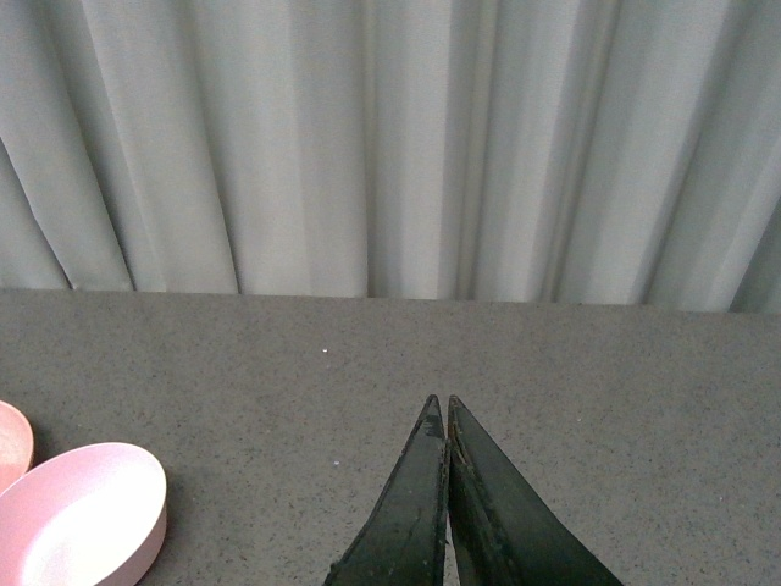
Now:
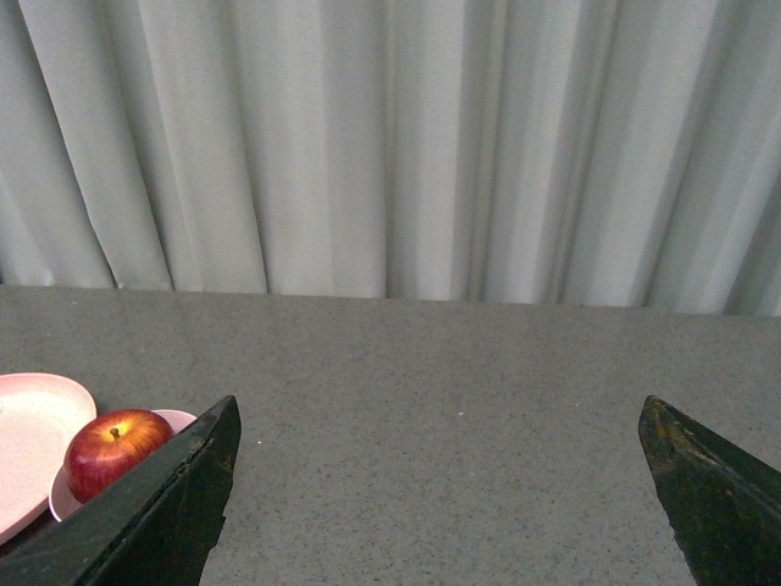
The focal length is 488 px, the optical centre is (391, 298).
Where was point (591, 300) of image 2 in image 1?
[590, 298]
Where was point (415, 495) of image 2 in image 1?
hidden
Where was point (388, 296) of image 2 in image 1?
[371, 294]
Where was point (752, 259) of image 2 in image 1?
[761, 252]
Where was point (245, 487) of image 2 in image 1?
[206, 528]
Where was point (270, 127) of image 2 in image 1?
[234, 109]
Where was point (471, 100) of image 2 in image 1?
[460, 79]
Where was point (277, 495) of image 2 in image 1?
[243, 537]
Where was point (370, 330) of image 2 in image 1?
[350, 335]
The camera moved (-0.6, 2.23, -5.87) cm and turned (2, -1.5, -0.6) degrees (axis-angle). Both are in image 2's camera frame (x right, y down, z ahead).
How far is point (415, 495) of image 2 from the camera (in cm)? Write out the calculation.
Same point in image 1: hidden, so can't triangulate
Depth by eye ≈ 42.2 cm
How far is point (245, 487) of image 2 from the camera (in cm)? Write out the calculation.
Same point in image 1: (206, 528)
Lens distortion: small
Without the rotation = (206, 528) rotated by (-2, 1.5, 0.6) degrees = (215, 545)
Shift in y = 545 − 487 = 58 px
Pixels from centre = 545 − 298 = 247 px
Depth = (focal length × move down − pixels from centre × move ahead) ÷ shift = (488 × 2.23 − 247 × (-5.87)) ÷ 58 = (1088.24 − (-1449.89)) ÷ 58 = 2538.13 ÷ 58 = 43.8 cm
